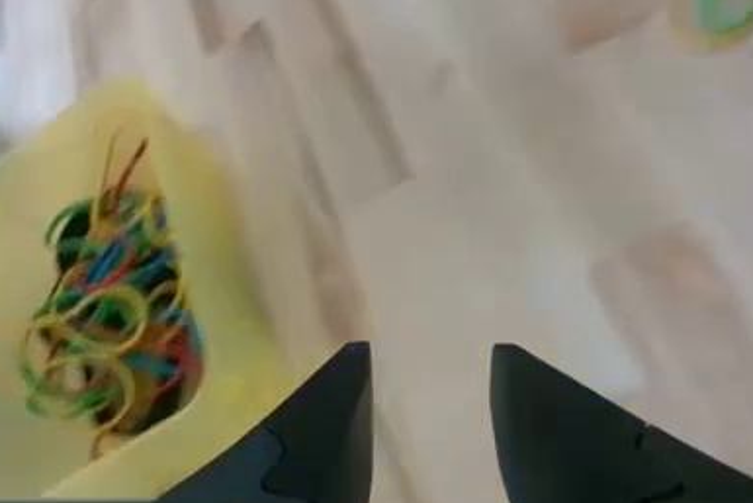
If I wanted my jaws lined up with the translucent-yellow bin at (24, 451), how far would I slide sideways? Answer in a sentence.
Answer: The lateral shift required before the jaws line up with the translucent-yellow bin at (24, 451) is 0.166m to the left.
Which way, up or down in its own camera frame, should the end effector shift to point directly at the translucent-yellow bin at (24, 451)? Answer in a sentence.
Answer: For pointing at the translucent-yellow bin at (24, 451), the required shift in the wrist image is down.
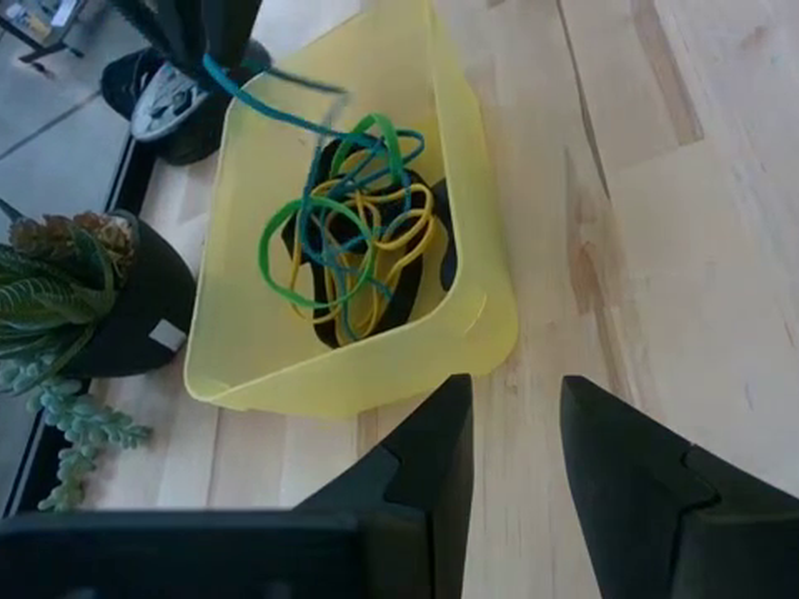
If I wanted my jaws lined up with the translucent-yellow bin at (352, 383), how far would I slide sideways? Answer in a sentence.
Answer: The lateral shift required before the jaws line up with the translucent-yellow bin at (352, 383) is 0.055m to the left.
